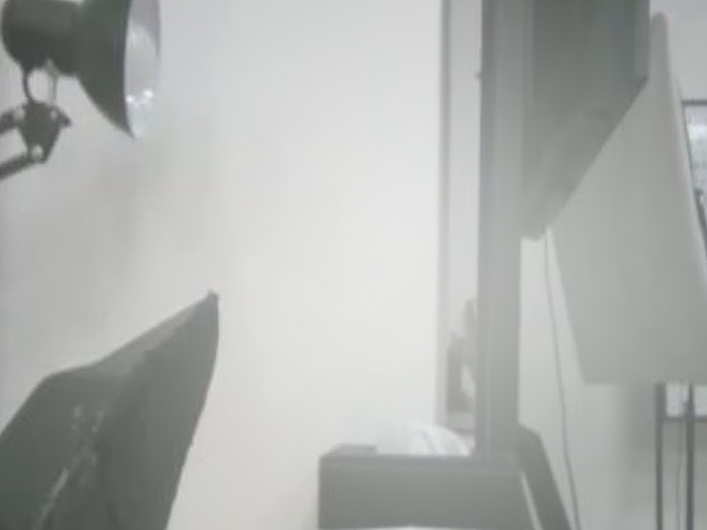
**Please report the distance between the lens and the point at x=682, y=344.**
Roughly 1.71 meters

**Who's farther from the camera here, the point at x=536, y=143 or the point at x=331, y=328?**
The point at x=536, y=143

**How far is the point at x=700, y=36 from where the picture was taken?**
Roughly 2.76 meters

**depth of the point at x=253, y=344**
Roughly 0.84 meters

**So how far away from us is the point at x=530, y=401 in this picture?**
Roughly 2.88 meters

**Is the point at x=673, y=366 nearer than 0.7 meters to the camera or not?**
No

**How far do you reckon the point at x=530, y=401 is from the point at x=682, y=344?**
Roughly 1.20 meters

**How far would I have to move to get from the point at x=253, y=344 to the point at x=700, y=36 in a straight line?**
Roughly 2.55 meters

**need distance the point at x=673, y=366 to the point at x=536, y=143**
Roughly 1.00 meters

